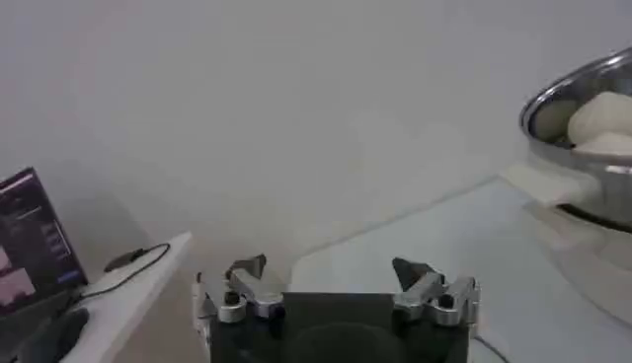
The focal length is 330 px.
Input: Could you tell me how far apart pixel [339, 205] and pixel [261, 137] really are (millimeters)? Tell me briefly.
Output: A straight line from pixel [339, 205] to pixel [261, 137] would be 230 mm long.
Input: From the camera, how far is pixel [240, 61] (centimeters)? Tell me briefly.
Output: The distance from the camera to pixel [240, 61] is 64.0 cm.
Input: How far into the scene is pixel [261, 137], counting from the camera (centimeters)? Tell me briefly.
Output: The distance from the camera to pixel [261, 137] is 69.6 cm.
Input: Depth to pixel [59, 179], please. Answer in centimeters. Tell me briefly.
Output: In this image, the depth of pixel [59, 179] is roughly 77.2 cm.
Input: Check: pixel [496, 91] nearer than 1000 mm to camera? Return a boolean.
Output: true
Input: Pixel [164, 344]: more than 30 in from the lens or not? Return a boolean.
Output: true
